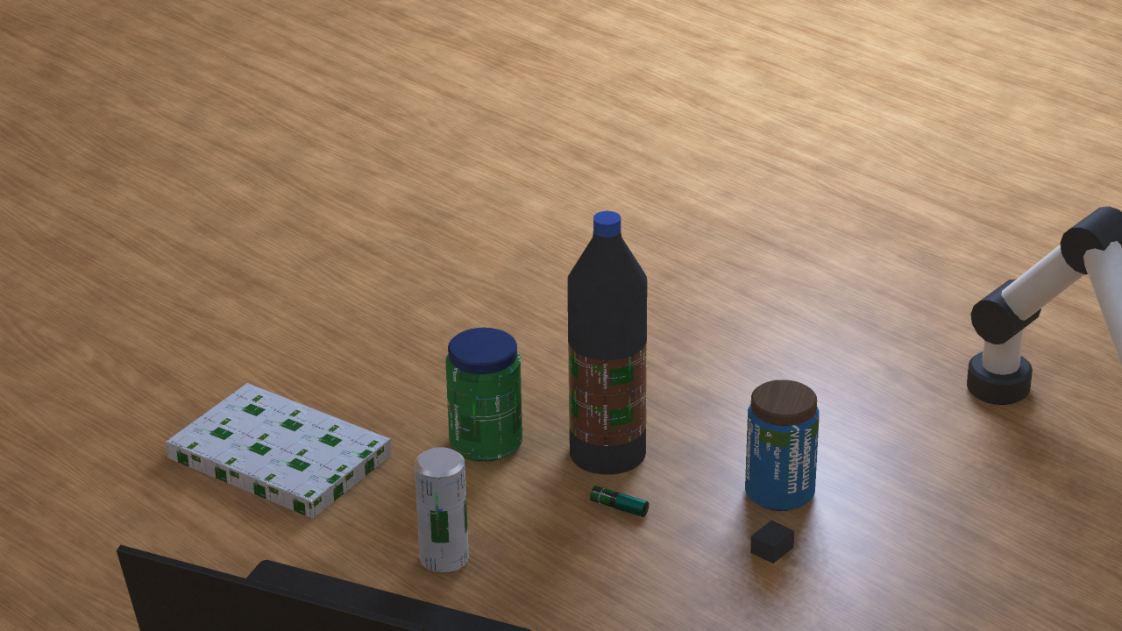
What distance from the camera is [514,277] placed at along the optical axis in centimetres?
306.7

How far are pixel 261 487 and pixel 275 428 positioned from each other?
10.4 centimetres

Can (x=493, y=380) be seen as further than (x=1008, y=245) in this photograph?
No

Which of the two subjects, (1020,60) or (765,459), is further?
(1020,60)

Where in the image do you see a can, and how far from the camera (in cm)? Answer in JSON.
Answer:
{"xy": [442, 510], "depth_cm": 249.7}

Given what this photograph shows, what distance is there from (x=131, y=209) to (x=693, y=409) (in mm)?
893

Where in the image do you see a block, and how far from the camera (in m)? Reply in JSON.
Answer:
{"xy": [772, 542], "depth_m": 2.549}

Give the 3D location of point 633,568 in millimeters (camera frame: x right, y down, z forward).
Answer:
(78, 272, 2550)

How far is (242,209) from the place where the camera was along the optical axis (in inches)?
127.13

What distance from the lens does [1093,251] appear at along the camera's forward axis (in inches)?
102.80

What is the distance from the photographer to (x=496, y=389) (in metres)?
2.66

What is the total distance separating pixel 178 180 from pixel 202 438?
26.59 inches

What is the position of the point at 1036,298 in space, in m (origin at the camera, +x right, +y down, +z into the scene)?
(0.544, -0.020, 2.711)

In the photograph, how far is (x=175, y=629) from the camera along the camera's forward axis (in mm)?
2306

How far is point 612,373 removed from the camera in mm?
2623

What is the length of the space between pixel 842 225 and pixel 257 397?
0.85 m

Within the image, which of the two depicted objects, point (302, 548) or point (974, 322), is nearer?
point (302, 548)

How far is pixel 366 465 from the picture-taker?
2.69 metres

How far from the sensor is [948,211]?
3198mm
